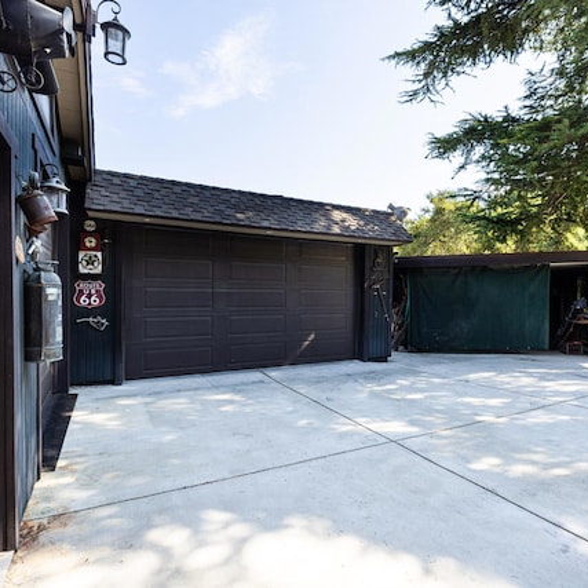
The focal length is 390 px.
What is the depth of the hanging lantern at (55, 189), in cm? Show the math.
Endpoints: (42, 167), (68, 212)
True size ≈ 35.6 cm
Size in pixels = √((68 − 42)² + (212 − 167)²) = 52 px
Distance = focal length × true size / size in pixels = 390 × 35.6 / 52 = 267.0 cm
